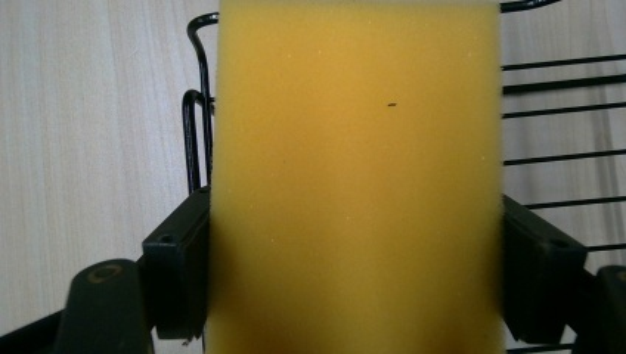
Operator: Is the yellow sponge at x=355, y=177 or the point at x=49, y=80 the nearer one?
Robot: the yellow sponge at x=355, y=177
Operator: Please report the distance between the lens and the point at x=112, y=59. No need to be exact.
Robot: about 16 cm
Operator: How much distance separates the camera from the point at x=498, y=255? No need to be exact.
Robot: about 7 cm
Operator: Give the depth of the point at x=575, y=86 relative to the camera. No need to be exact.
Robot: about 15 cm
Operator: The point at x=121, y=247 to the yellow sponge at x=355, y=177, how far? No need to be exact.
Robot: about 14 cm
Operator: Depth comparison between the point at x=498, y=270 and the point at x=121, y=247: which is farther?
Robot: the point at x=121, y=247
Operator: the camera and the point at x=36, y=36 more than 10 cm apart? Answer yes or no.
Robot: yes
